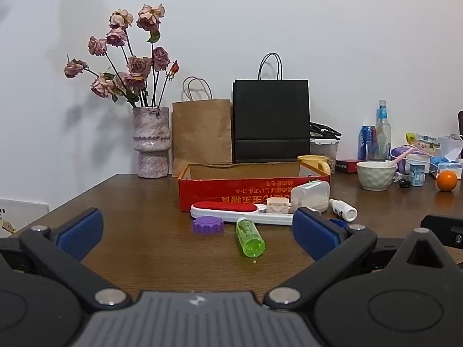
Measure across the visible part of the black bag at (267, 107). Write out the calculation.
True size ≈ 25.7 cm
Endpoints: (233, 108), (309, 106)
Size in the image = √((309 - 233)² + (108 - 106)²) = 76 px
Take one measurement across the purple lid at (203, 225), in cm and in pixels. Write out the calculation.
True size ≈ 5.3 cm
Endpoints: (192, 225), (223, 225)
Size in the image = 223 - 192 = 31 px
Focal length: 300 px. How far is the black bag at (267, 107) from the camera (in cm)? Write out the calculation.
Depth = focal length × true size / size in the image = 300 × 25.7 / 76 = 101.4 cm
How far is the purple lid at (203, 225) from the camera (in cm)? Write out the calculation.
Depth = focal length × true size / size in the image = 300 × 5.3 / 31 = 51.3 cm
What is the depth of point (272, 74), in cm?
105.8
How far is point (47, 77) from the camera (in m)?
1.121
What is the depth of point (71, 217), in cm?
56.9
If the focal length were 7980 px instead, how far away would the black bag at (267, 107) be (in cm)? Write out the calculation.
Depth = focal length × true size / size in the image = 7980 × 25.7 / 76 = 2698.5 cm
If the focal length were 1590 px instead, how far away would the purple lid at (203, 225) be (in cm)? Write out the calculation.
Depth = focal length × true size / size in the image = 1590 × 5.3 / 31 = 271.8 cm
